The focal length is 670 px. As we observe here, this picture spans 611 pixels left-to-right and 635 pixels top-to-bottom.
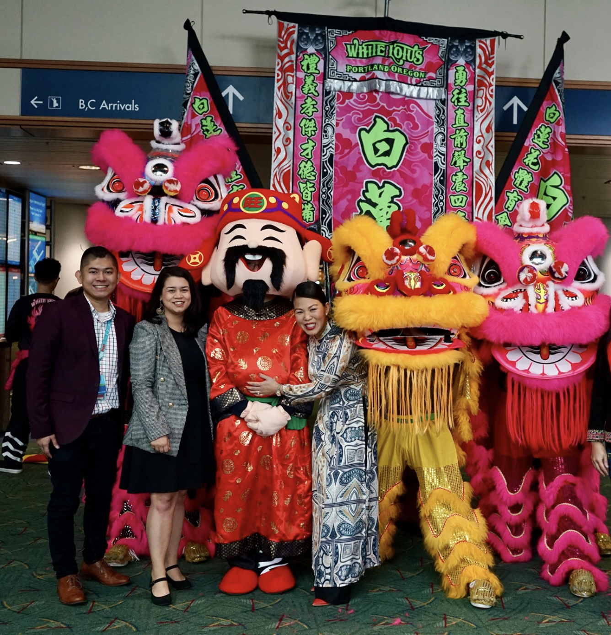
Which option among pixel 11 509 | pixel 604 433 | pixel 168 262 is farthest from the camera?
pixel 11 509

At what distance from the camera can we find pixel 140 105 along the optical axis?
389 centimetres

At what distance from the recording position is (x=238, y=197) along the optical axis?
2887 mm

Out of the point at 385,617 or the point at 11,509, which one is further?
the point at 11,509

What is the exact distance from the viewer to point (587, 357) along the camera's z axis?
106 inches

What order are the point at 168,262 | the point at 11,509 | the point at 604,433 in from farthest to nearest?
the point at 11,509, the point at 168,262, the point at 604,433

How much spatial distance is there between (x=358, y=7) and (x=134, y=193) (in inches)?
71.2

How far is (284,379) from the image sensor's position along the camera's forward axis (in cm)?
270

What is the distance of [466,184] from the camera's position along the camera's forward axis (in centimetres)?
356

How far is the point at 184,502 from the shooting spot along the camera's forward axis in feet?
8.96

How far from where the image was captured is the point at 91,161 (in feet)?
19.5

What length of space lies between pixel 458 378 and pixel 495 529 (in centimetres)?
80

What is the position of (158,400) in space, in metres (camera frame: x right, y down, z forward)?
(-0.55, 0.31, 2.52)

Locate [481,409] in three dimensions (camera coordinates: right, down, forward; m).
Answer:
(0.82, 0.43, 3.12)

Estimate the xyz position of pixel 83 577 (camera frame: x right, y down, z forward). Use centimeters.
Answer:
(-92, 108, 278)

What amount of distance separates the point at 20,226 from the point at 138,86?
13.7 ft

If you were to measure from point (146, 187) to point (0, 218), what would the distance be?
4.65 meters

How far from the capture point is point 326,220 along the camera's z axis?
3.51 metres

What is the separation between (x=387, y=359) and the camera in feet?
8.37

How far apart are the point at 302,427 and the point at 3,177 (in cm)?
534

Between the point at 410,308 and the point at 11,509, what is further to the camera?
the point at 11,509

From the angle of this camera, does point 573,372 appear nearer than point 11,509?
Yes

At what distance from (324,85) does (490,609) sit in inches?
103
